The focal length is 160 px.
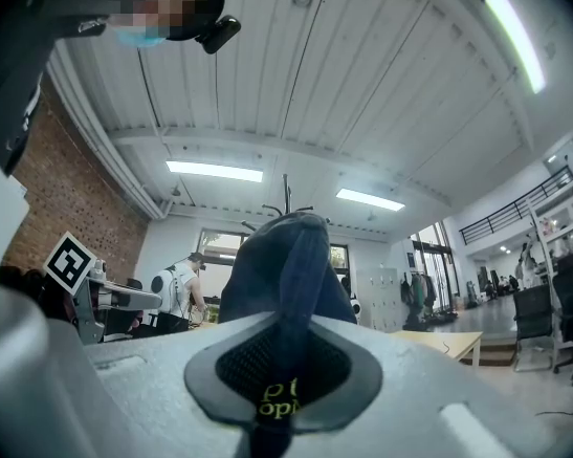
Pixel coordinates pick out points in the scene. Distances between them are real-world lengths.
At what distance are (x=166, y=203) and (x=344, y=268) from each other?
433.8 cm

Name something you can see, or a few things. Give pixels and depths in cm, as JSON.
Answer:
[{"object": "cloth", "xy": [289, 269], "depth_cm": 9.6}]

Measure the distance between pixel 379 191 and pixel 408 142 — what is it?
100.0 cm

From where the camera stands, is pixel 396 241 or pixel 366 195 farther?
pixel 396 241

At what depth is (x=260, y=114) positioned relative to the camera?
1458mm

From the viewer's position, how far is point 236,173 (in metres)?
1.767

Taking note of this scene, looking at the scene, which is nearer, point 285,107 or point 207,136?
point 285,107

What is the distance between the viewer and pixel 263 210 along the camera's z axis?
321.2cm

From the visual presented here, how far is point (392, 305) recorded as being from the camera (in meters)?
2.765

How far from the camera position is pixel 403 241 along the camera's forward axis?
415.5cm

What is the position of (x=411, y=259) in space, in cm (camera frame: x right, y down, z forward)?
(376.7, 89.4, 397.0)

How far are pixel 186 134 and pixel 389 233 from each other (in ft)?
15.899

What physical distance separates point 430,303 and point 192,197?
604.8 cm

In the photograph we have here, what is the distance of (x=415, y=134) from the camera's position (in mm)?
1411

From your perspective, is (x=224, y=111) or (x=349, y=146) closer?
(x=224, y=111)

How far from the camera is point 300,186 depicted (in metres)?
2.500

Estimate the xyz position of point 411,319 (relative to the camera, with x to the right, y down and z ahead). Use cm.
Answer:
(301.1, 215.8, 286.7)

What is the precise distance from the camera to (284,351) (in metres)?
0.084
